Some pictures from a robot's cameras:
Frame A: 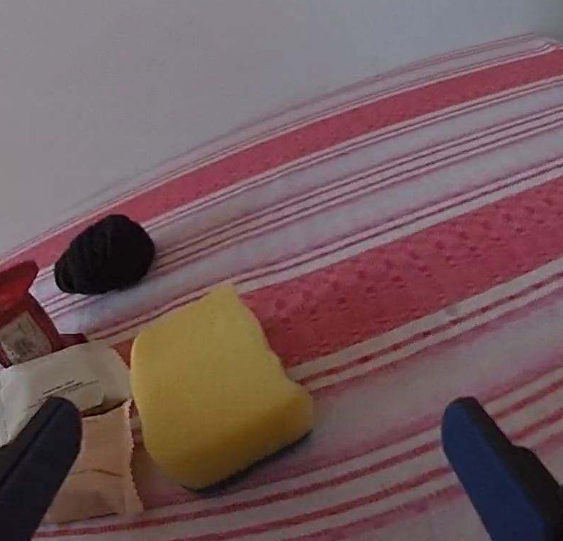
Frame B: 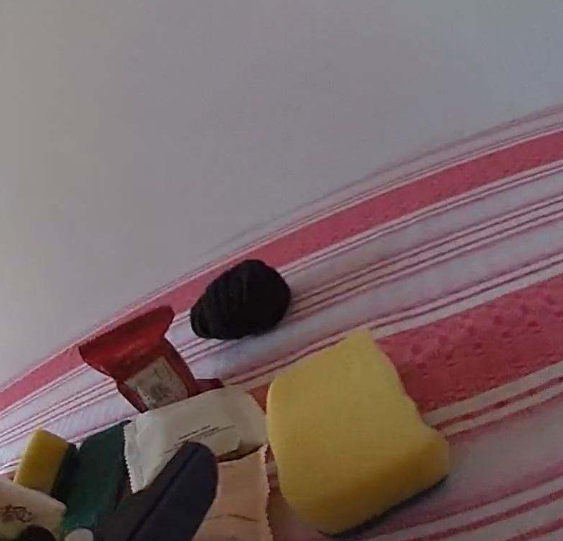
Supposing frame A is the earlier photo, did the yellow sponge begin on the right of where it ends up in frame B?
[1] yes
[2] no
2
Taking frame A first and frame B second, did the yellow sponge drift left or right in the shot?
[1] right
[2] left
1
